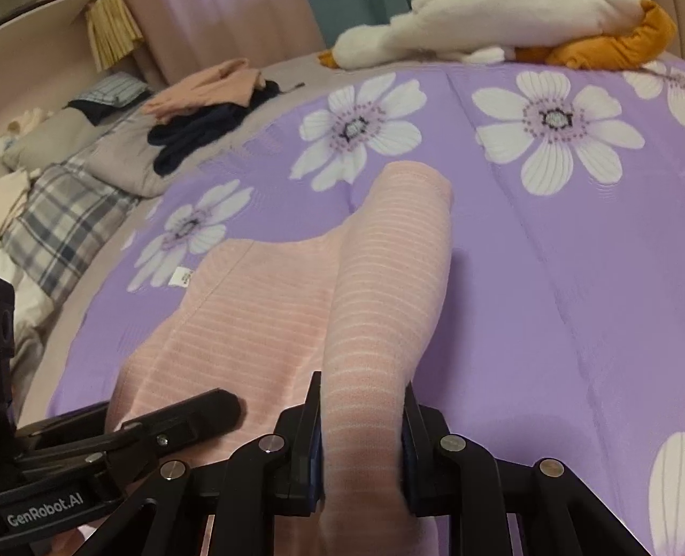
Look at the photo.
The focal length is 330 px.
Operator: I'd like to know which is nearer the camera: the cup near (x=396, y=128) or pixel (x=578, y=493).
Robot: Not in view
